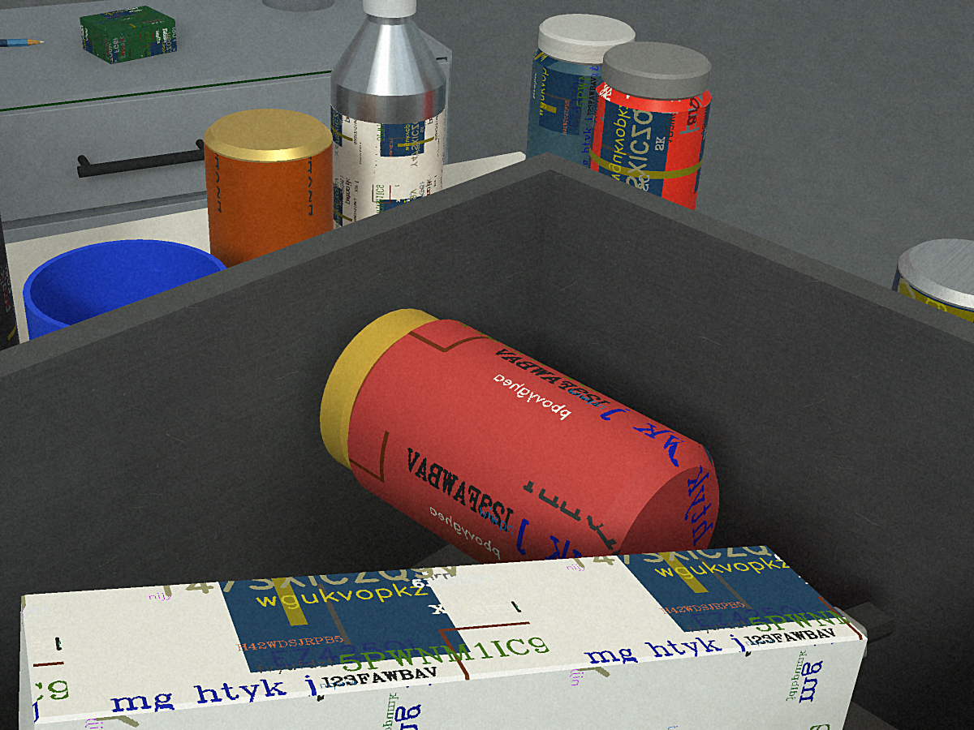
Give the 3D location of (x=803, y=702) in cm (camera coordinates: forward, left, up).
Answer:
(31.9, -7.6, -8.1)

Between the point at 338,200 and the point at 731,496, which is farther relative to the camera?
the point at 338,200

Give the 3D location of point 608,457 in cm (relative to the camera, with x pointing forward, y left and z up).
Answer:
(40.1, -3.7, -2.8)

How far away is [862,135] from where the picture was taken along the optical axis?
9.456ft

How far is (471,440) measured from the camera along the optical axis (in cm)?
42.2

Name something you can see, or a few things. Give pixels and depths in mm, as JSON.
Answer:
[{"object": "jar", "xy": [509, 448], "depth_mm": 414}]

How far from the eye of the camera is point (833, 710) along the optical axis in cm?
32.5

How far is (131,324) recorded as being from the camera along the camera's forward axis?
41.1 centimetres

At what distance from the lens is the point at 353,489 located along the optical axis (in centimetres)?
52.4

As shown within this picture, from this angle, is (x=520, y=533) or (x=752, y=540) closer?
(x=520, y=533)

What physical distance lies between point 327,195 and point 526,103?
2306mm

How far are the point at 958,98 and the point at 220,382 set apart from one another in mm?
3002

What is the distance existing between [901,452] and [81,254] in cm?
37.5

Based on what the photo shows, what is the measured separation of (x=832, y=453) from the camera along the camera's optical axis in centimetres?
48.5

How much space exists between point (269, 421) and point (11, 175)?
0.875 metres

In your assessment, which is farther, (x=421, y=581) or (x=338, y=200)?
(x=338, y=200)

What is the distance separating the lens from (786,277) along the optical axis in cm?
47.2

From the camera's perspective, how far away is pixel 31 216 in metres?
1.269
